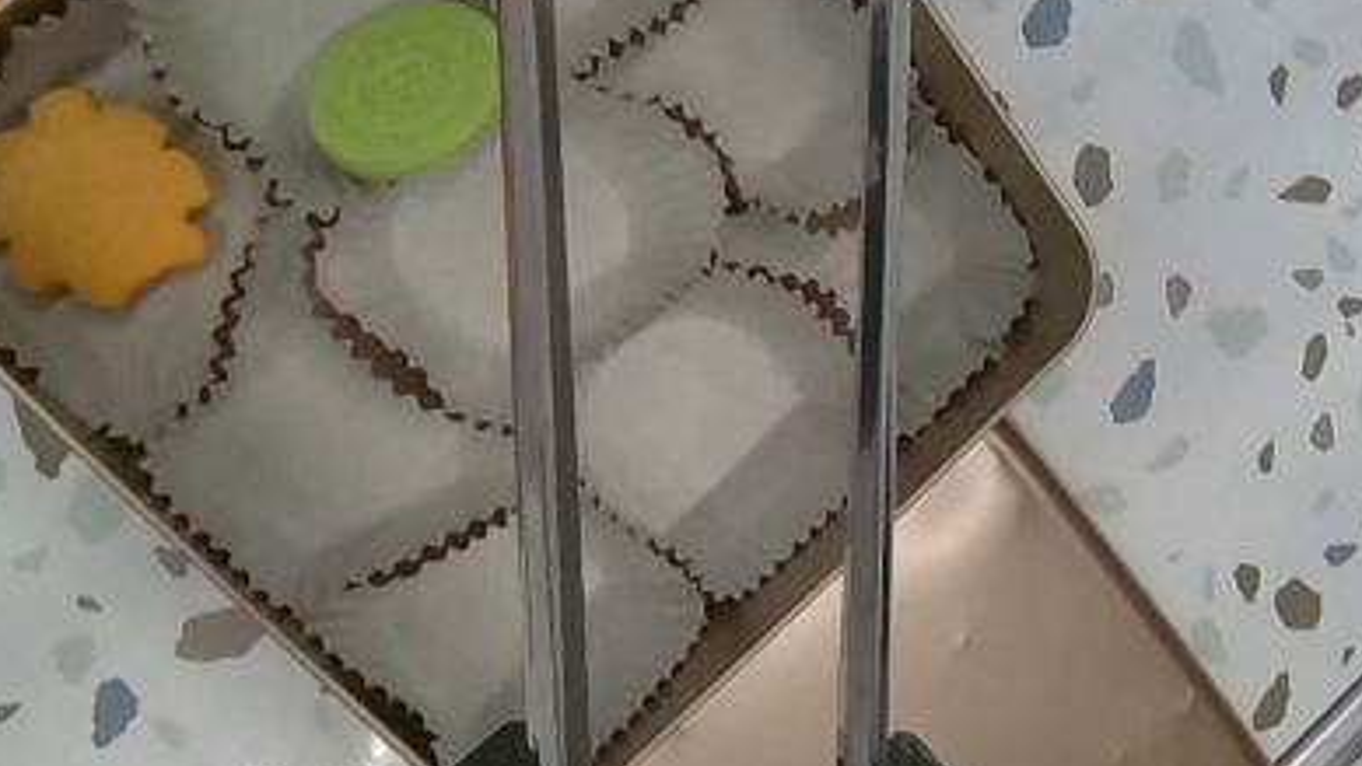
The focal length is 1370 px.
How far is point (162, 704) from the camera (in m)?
0.309
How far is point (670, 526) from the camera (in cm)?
33.2
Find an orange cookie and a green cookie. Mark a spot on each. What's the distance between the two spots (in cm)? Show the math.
Orange cookie: pixel (89, 194), depth ≈ 27.2 cm
Green cookie: pixel (400, 92), depth ≈ 27.7 cm
Offset across the image ≈ 6.5 cm
Depth offset = 27.7 − 27.2 = 0.5 cm
Distance = √(offset across the image² + depth offset²) = √(6.5² + 0.5²) = 6.5 cm
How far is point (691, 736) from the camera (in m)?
0.350
